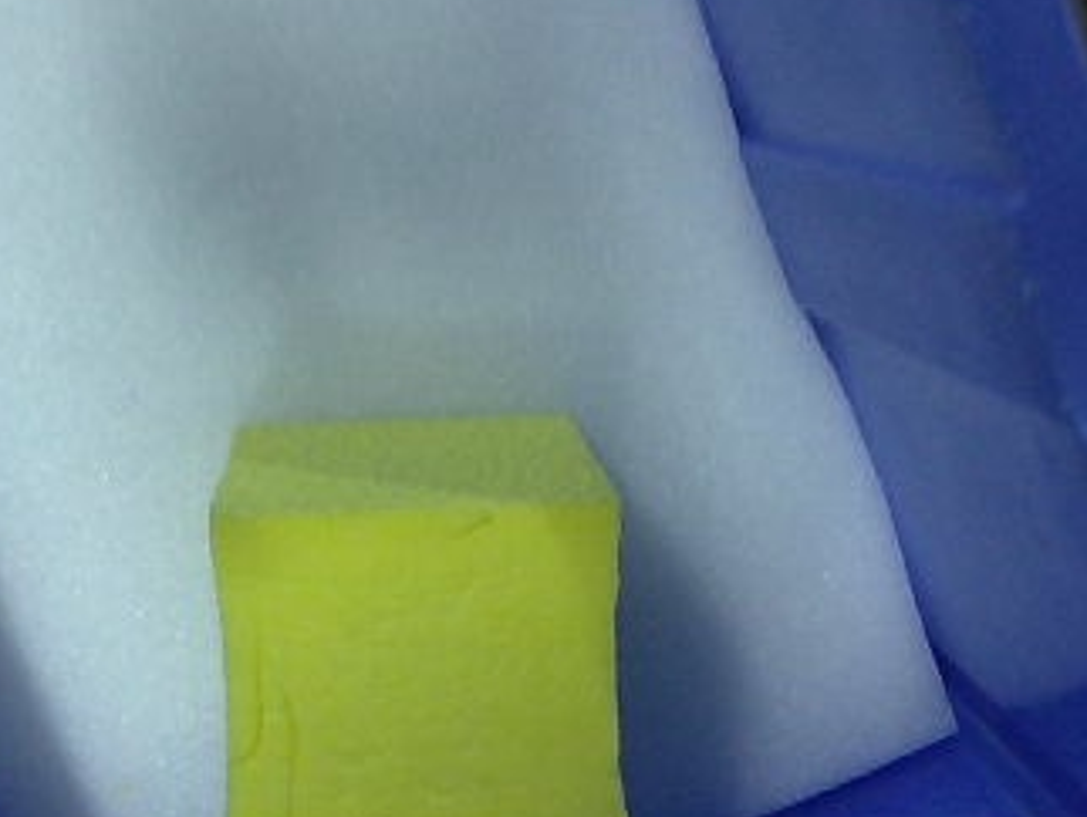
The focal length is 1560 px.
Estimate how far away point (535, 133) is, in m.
0.266
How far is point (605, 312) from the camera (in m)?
0.271
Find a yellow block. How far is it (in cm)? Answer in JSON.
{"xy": [416, 568], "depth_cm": 22.0}
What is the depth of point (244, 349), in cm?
27.0
